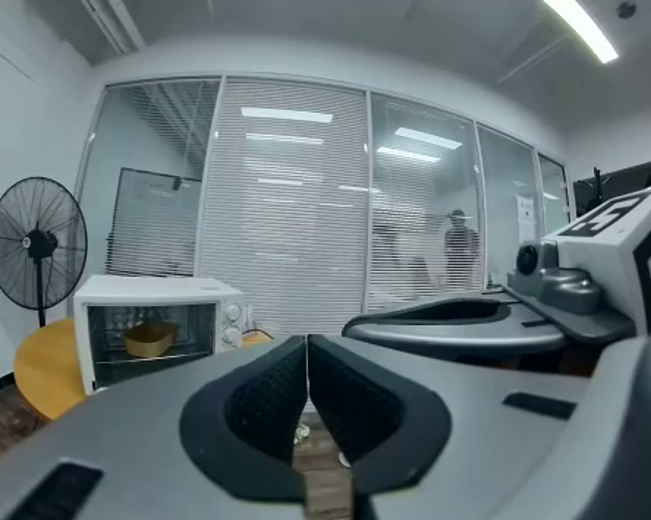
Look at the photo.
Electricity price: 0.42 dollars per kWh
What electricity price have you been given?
The electricity price is 0.42 dollars per kWh.
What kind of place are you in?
You are in an indoor office or lab-like room with glass partitions and blinds.
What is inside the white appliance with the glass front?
A yellowish-brown box or tray.
Looking at this photo, what's the depth of the microwave at (153, 289)? No need to be exact.
19 inches
Which is closer: the surface at (461, 153), the surface at (176, 87)?
The surface at (176, 87)
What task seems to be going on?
It isn't clear, but the grippers are in front of a small oven-like appliance and nothing is visibly being held.
What's the distance from my viewpoint to the surface at (138, 54)? No need to be exact.
37 inches
